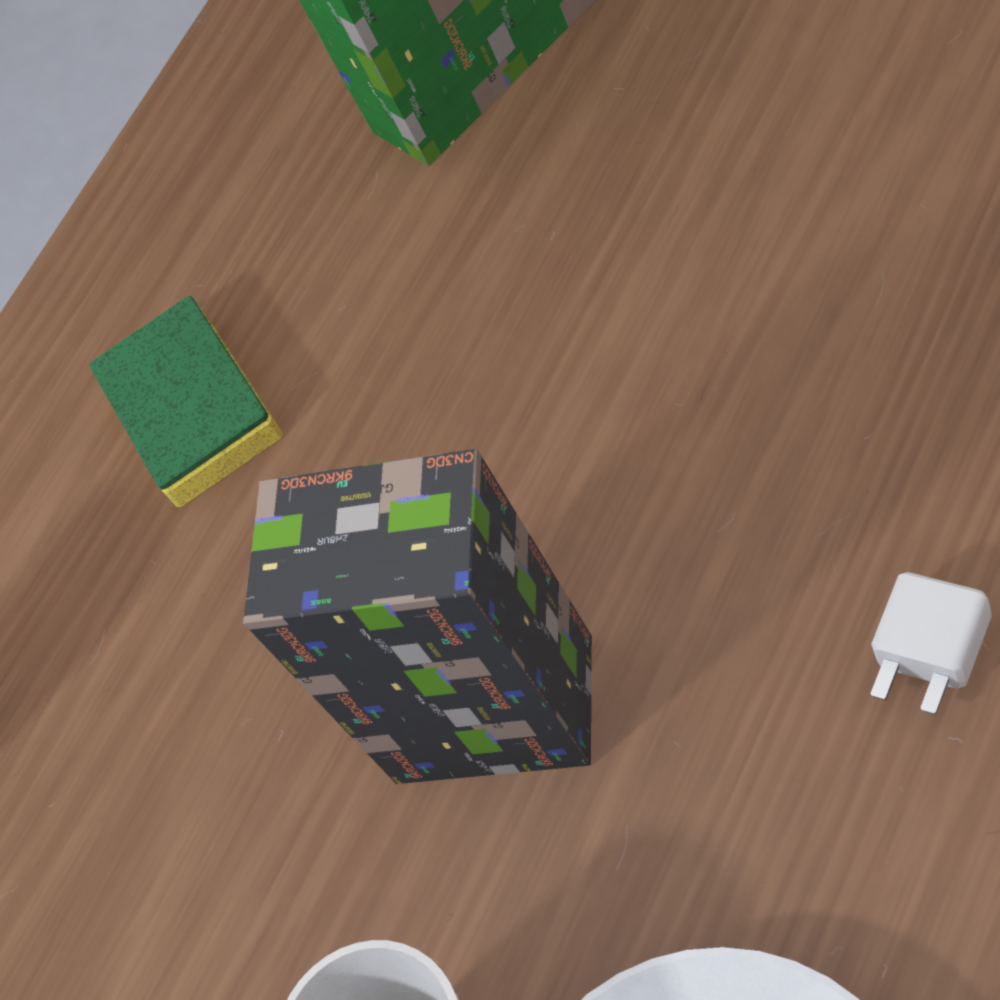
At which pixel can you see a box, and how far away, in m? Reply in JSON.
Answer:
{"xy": [422, 618], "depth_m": 0.703}

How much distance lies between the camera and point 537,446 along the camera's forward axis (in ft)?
3.015

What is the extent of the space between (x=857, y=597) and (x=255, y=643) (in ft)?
0.972

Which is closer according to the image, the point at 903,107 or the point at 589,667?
the point at 589,667

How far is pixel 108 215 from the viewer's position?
3.623ft

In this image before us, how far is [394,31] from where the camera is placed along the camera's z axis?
0.969 metres

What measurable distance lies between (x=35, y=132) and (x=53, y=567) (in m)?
1.479

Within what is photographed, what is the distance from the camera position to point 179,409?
0.973m

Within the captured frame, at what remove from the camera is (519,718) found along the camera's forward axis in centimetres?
77.9

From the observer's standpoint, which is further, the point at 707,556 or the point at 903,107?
the point at 903,107

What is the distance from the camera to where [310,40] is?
1.127 m

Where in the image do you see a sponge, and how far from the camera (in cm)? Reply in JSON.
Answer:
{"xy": [184, 401], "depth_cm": 97.4}

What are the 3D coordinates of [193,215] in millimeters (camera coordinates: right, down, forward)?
(-180, -167, 1081)

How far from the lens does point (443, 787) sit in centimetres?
83.9

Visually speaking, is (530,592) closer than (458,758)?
Yes

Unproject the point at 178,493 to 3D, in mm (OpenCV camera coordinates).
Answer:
(-168, -3, 961)

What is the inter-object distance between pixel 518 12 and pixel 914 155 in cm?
24.0

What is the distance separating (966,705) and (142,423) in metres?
0.452

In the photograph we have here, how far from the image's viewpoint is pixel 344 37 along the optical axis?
0.974 m
